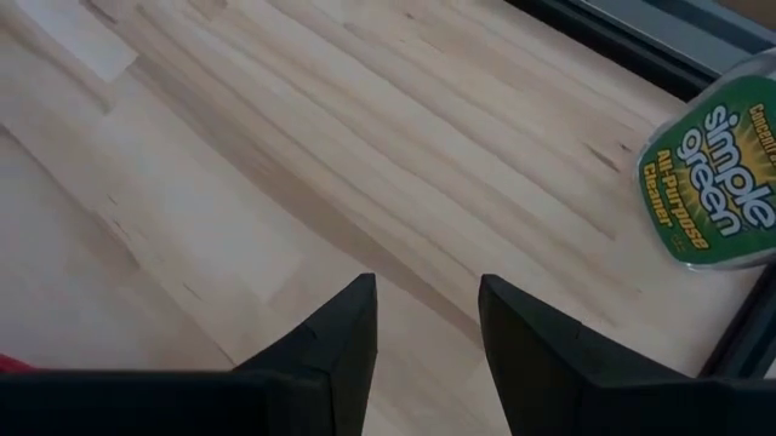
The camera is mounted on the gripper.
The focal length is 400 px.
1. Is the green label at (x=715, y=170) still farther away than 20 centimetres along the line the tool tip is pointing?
no
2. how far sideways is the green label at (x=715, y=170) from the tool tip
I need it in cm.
right by 18
